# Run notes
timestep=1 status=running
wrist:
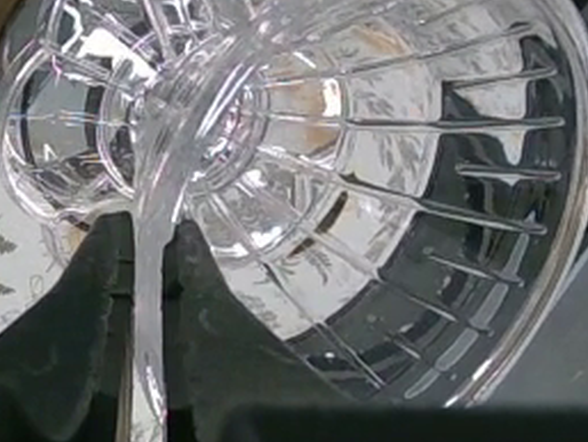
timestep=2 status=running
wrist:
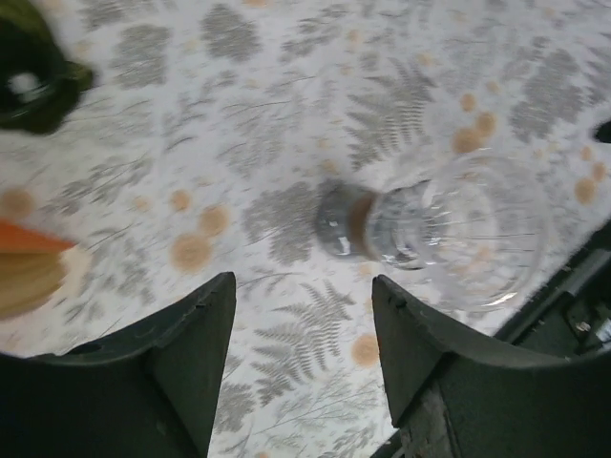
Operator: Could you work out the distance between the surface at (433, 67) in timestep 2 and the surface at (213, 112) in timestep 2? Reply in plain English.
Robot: Approximately 0.28 metres.
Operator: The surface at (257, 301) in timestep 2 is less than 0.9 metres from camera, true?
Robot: yes
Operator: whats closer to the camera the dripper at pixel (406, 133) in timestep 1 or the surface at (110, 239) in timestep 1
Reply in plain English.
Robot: It's the surface at (110, 239) in timestep 1.
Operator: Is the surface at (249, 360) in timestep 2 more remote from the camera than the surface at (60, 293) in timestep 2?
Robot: yes
